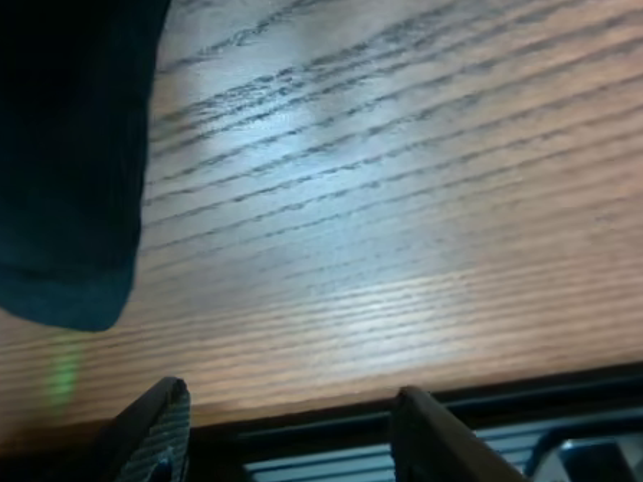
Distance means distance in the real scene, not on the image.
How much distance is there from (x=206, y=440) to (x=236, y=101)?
17.5cm

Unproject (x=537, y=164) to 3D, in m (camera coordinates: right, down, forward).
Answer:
(0.053, -0.019, 0.119)

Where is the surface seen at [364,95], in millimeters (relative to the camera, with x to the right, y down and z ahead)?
(9, -31, 99)

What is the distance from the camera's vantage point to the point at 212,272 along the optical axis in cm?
13.5

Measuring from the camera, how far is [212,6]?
83 millimetres

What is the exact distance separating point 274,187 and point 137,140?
33 millimetres

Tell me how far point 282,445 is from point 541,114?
7.04 inches

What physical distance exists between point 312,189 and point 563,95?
60 mm

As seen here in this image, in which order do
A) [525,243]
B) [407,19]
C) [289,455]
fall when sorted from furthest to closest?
1. [289,455]
2. [525,243]
3. [407,19]

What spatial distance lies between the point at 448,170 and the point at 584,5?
4.2cm

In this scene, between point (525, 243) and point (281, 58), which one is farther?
point (525, 243)

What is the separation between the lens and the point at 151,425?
73mm

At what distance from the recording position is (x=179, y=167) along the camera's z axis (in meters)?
0.107

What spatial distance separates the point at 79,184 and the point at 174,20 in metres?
0.043

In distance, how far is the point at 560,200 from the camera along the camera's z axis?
12.8 cm

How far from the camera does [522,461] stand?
226mm

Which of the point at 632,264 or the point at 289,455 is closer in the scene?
the point at 632,264

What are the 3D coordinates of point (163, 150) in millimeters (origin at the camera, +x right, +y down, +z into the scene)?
(-36, -20, 103)

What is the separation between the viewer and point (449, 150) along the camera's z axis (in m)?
0.112

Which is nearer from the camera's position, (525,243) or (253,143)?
(253,143)

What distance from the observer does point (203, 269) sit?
0.134m

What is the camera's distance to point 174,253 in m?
0.127

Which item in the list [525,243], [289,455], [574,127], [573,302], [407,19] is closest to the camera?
[407,19]
